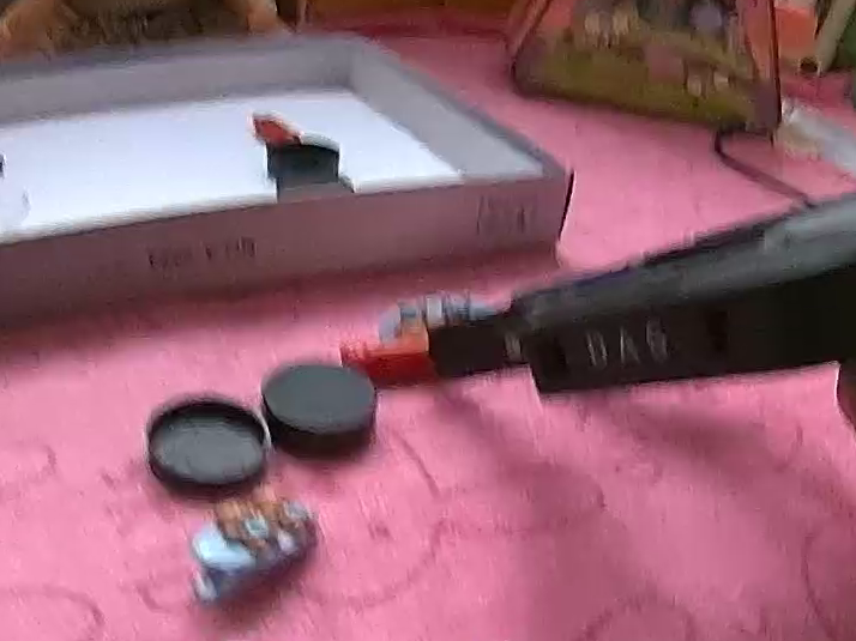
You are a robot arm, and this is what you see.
Input: If a laser pointer's dot moved from the black disc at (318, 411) to the pink toy house on a screen displaying this picture, would it travel right or left?
Output: right
Input: Which side of the photo, bottom or top, should a crop start from so that the black disc disappears before the pink toy house?
Output: bottom
Input: Pulled directly away from the camera, would the black disc lead the way ahead of the pink toy house?
Output: no
Input: To keep a tool well away from the black disc, on which side of the pink toy house should it wait, left or right in the image?
Output: right
Input: If the pink toy house and the black disc were lined up directly in front of the lens without changing how far each is from it, which would stay fully visible, the black disc or the pink toy house?
Output: the black disc
Input: With y growing downward, would a filter keeping objects whose y is smaller than the y of the black disc keep the pink toy house?
Output: yes
